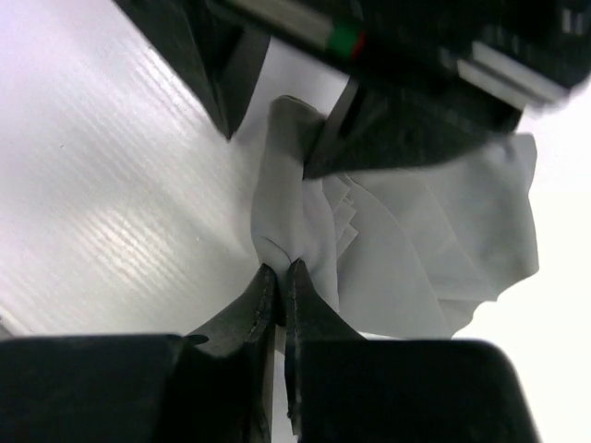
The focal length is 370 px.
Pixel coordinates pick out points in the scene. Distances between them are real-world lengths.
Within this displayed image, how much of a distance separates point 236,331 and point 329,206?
0.081 meters

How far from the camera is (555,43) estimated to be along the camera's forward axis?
51mm

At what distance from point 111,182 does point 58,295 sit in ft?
0.164

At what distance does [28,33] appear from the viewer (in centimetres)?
13.9

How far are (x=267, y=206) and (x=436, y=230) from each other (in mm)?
77

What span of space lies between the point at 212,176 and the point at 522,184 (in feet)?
0.460

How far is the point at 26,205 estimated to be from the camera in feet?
0.463

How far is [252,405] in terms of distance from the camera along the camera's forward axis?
0.198 ft

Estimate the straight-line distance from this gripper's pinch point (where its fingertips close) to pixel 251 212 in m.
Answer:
0.028

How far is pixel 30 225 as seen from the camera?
142mm

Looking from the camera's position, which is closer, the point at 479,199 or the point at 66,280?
the point at 66,280

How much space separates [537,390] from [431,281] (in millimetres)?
82

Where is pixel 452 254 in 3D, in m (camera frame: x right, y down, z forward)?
(0.070, 0.014, 0.166)

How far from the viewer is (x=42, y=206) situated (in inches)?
5.60

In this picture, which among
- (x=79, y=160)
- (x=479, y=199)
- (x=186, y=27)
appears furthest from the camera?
(x=479, y=199)

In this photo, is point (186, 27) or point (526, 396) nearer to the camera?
point (186, 27)

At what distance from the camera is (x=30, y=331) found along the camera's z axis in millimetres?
143

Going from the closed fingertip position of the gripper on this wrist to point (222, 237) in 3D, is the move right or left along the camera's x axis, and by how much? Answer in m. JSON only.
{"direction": "left", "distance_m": 0.026}

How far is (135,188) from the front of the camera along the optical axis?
0.147 meters

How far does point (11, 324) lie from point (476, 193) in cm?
20.3

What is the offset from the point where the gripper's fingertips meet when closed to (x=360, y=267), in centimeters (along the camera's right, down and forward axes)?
(3.2, -0.1, 0.8)

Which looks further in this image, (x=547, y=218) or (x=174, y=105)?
(x=547, y=218)

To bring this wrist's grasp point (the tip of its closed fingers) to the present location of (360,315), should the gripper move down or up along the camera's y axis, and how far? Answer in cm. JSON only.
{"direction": "down", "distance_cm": 2.0}

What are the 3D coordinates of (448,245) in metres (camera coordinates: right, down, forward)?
(0.068, 0.009, 0.165)

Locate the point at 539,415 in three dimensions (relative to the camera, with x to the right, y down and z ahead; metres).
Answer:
(0.120, 0.095, 0.179)

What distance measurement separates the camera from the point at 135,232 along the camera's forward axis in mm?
148

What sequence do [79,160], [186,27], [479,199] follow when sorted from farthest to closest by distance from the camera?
[479,199]
[79,160]
[186,27]
